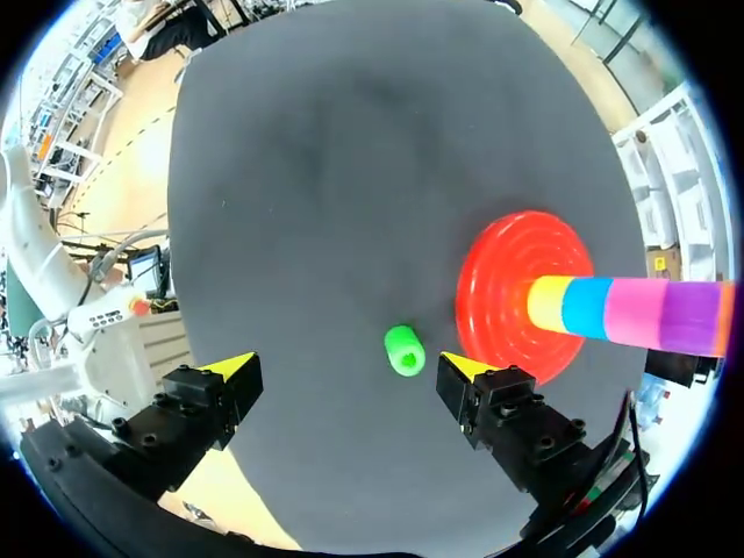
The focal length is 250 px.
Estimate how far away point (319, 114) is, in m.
0.220
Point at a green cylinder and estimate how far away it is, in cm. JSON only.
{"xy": [406, 350], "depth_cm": 15.1}
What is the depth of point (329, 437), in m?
0.205
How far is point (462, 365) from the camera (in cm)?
7.7
